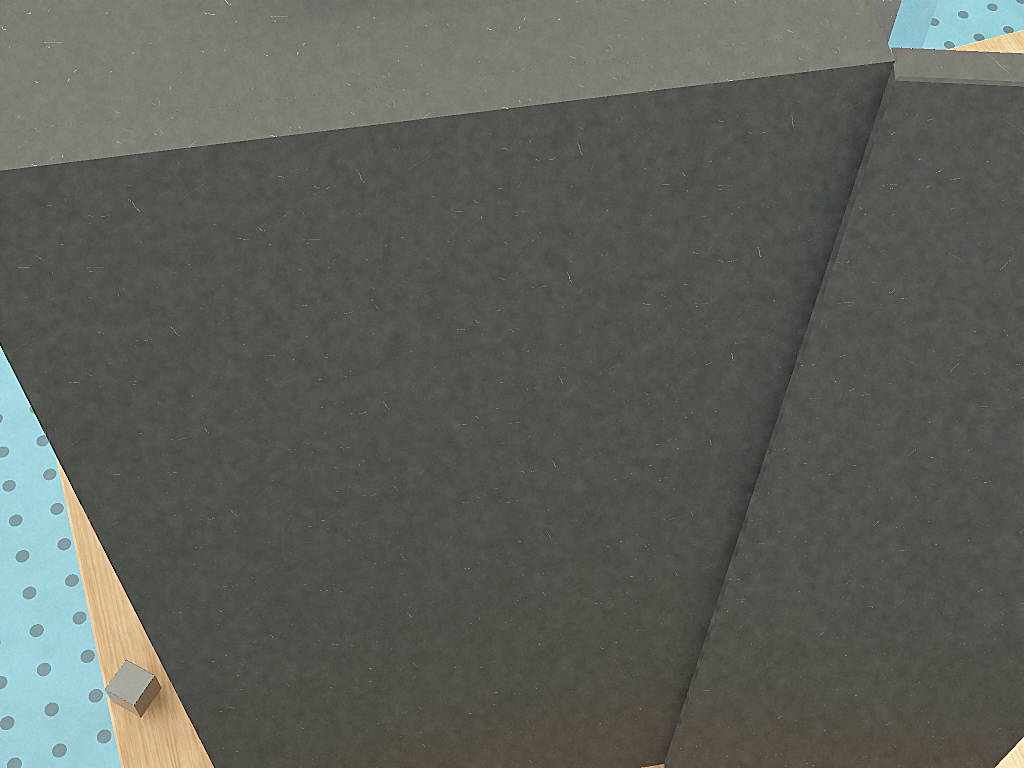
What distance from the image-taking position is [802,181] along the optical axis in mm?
510

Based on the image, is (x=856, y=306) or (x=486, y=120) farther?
(x=856, y=306)

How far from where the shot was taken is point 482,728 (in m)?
0.935

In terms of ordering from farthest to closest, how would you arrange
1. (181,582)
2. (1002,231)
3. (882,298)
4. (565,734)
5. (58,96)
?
(565,734), (181,582), (882,298), (1002,231), (58,96)

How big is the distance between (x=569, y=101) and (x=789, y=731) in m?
0.630

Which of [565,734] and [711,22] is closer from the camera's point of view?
[711,22]

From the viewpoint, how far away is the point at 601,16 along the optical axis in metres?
0.474

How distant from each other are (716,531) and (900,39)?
1.112 metres

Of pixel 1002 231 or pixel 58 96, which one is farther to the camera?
pixel 1002 231

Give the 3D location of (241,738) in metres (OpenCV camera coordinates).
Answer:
(-0.158, 0.207, 0.875)

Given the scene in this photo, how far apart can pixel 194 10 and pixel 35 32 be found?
0.162 ft

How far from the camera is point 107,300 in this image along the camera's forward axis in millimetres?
499

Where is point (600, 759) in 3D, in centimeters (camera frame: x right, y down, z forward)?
(6.1, 25.8, 103.4)

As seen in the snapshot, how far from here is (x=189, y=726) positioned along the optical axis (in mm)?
1079

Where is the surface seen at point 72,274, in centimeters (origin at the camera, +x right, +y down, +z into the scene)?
(-14.2, -3.5, 48.4)

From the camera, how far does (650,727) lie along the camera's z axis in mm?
992

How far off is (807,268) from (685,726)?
1.640 ft

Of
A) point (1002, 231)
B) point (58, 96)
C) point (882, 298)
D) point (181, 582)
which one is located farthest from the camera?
point (181, 582)

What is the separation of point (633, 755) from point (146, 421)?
0.576 m

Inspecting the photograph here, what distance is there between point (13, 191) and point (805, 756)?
2.423ft

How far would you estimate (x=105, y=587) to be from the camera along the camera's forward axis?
3.721 ft

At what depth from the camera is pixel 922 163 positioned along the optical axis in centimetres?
49.5

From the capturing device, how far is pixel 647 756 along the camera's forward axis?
1047 mm
